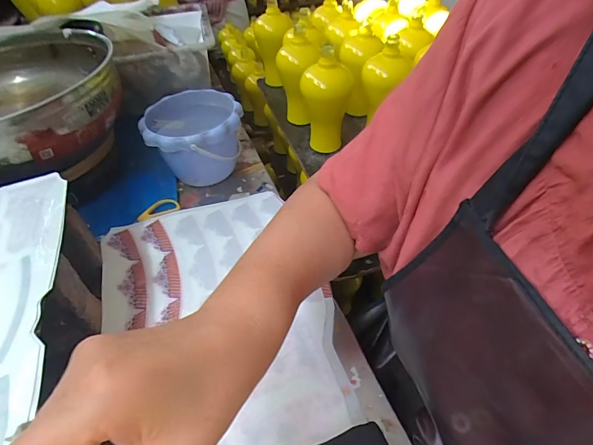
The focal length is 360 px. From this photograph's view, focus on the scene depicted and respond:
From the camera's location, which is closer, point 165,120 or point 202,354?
point 202,354

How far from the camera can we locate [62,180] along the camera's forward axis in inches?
16.71

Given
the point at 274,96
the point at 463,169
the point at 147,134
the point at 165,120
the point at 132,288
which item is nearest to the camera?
the point at 463,169

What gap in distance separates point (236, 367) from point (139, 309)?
31.8 centimetres

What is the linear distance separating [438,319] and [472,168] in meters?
0.105

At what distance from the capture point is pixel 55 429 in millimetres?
142

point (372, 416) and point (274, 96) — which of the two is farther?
point (274, 96)

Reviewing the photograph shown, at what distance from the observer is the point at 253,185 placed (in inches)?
24.56

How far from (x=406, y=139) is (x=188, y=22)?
32.52 inches

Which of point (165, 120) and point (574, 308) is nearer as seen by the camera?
point (574, 308)

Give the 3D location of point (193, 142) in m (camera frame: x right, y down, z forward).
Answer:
(-0.147, -0.114, 0.517)

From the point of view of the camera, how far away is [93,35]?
0.581 m

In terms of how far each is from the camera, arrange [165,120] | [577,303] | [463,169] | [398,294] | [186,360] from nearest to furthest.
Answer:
[186,360] < [577,303] < [463,169] < [398,294] < [165,120]

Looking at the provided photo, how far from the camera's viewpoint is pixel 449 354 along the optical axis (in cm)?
24.6

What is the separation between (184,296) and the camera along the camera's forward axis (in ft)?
1.523

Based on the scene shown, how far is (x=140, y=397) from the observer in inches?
6.09

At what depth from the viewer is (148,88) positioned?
2.428 feet

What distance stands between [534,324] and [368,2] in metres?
0.959

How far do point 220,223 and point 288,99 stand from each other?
14.98 inches

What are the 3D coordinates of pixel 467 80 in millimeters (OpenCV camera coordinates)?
(103, -86, 218)

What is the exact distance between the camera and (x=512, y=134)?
208 mm

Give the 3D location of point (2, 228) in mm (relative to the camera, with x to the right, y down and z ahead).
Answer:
(-307, 7, 378)

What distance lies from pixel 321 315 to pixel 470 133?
0.277 meters
